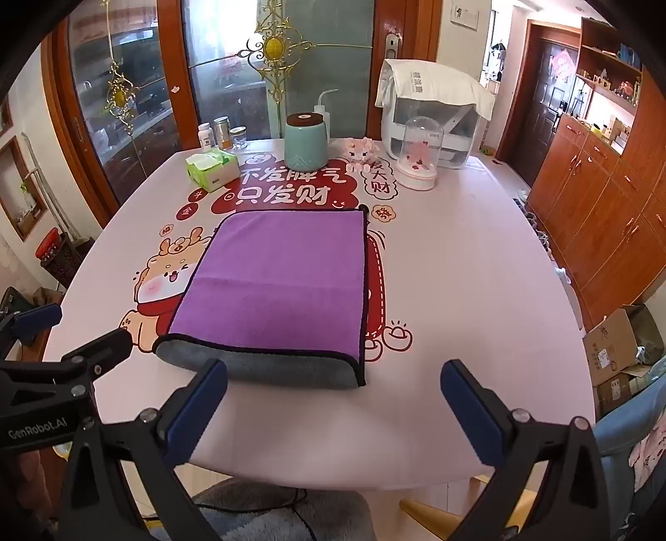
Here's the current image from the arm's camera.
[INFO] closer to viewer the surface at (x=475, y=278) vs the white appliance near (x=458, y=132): The surface at (x=475, y=278)
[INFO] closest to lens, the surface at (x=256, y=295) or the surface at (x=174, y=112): The surface at (x=256, y=295)
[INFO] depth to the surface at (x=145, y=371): 287 millimetres
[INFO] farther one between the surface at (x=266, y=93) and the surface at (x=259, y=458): The surface at (x=266, y=93)
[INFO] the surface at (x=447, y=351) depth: 323 millimetres
